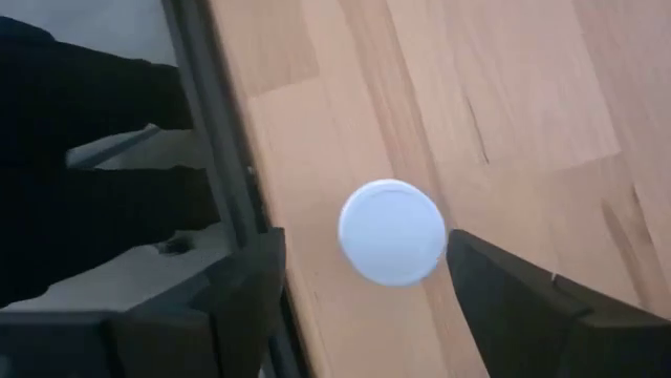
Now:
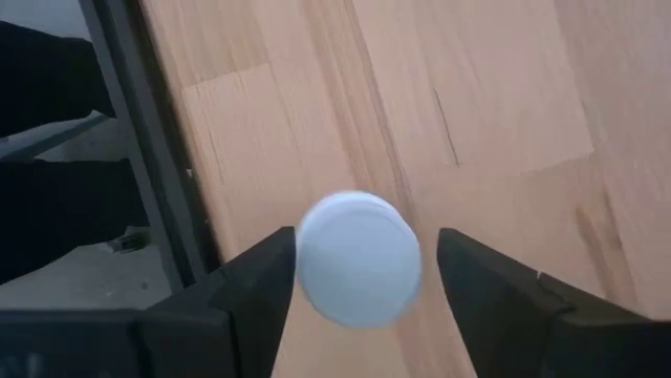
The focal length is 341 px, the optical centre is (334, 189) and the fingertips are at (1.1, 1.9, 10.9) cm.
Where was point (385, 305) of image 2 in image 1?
[414, 268]
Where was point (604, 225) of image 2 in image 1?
[632, 220]
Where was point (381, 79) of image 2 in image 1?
[417, 88]
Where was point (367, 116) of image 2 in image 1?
[405, 120]
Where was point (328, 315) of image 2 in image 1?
[366, 276]
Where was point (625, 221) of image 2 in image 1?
[653, 216]
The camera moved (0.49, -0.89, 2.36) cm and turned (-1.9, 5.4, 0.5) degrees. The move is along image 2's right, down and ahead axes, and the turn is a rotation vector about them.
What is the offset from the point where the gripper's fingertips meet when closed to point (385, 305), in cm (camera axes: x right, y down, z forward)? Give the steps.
Same point in image 1: (414, 268)
Lens distortion: small
With the camera's turn undone = (414, 268) rotated by (1.9, -5.4, -0.5) degrees = (381, 254)
Parallax in y = 254 - 305 = -51 px
Pixels from centre = 254 - 189 = 65 px
Depth = (focal length * move down - pixels from centre * move ahead) / parallax = (341 * (-0.89) - 65 * 2.36) / (-51) = (-303.49 - 153.4) / (-51) = -456.89 / (-51) = 9.0 cm
Right of the camera = (x - centre x) * depth / focal length = (385 - 334) * 9.0 / 341 = 1.3 cm
Down from the camera = (y - centre y) * depth / focal length = (305 - 189) * 9.0 / 341 = 3.1 cm
From the fingertips = (right, down, depth) - fingertips = (1.3, 3.1, 9.0) - (1.1, 1.9, 10.9) = (0.2, 1.2, -1.9) cm
Would closing now pinch that exact spot? yes
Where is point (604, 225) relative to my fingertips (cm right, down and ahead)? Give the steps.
Same point in image 1: (632, 220)
Lens distortion: small
With the camera's turn undone = (632, 220) rotated by (1.9, -5.4, -0.5) degrees = (579, 205)
Parallax in x = 579 - 604 = -25 px
Pixels from centre = 579 - 334 = 245 px
Depth = (focal length * move right - pixels from centre * move ahead) / parallax = (341 * 0.49 - 245 * 2.36) / (-25) = (167.09 - 578.2) / (-25) = -411.11 / (-25) = 16.4 cm
Right of the camera: about 13.2 cm
Down from the camera: about 1.8 cm
From the fingertips = (right, down, depth) - fingertips = (13.2, 1.8, 16.4) - (1.1, 1.9, 10.9) = (12.1, -0.1, 5.5) cm
Would closing now pinch that exact spot? no
